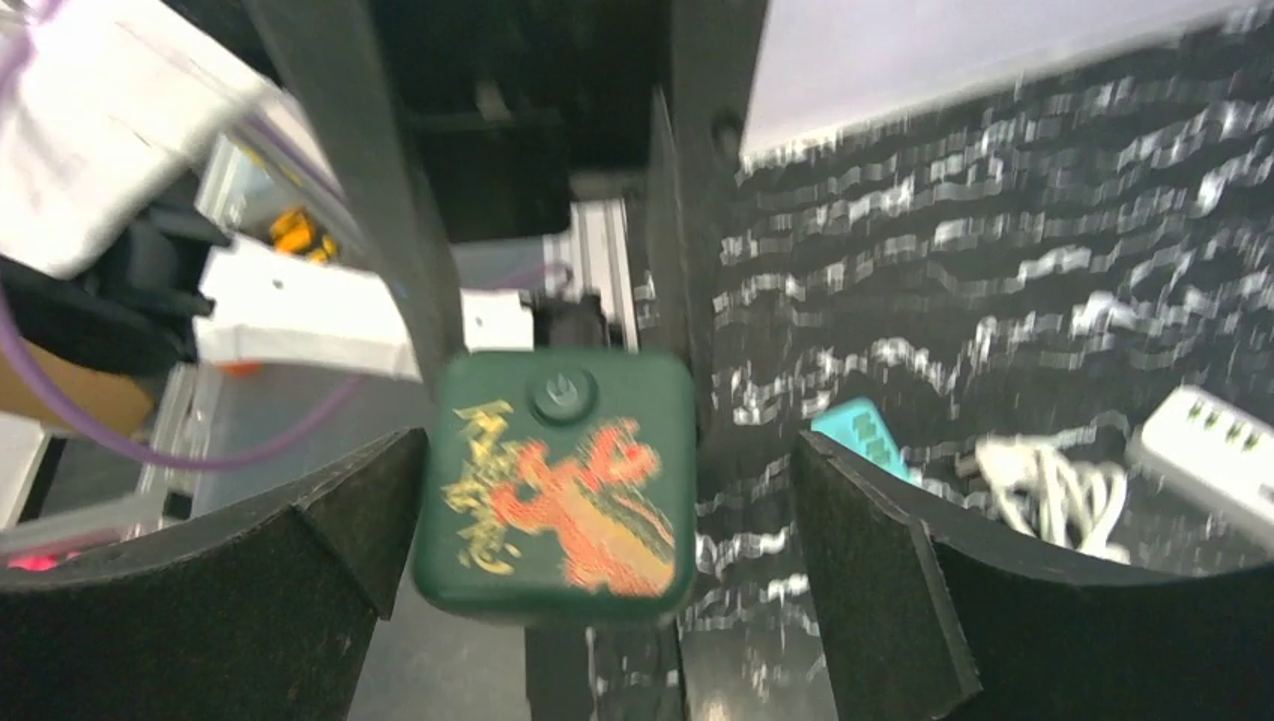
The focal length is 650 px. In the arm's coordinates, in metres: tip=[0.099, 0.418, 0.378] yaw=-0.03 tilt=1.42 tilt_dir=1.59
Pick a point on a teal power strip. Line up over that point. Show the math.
Teal power strip: at (851, 424)
Spot straight below the gripper: (603, 444)
Offset right in the picture ≈ 0.068 m
Offset up in the picture ≈ 0.142 m
Picture right, in the arm's axes = (cos(yaw), sin(yaw)) = (cos(-0.03), sin(-0.03)) = (1.000, -0.030)
Picture up, in the arm's axes = (-sin(yaw), cos(yaw)) = (0.030, 1.000)
Move = offset right × picture right + offset up × picture up = 0.068 × (1.000, -0.030) + 0.142 × (0.030, 1.000) = (0.072, 0.140) m
Target = tip + move = (0.099, 0.418) + (0.072, 0.140) = (0.171, 0.558) m
Length of the move = √(0.072² + 0.140²) = 0.157 m
Already lined up (within 0.02 m)? 0.157 ≥ 0.02, so no
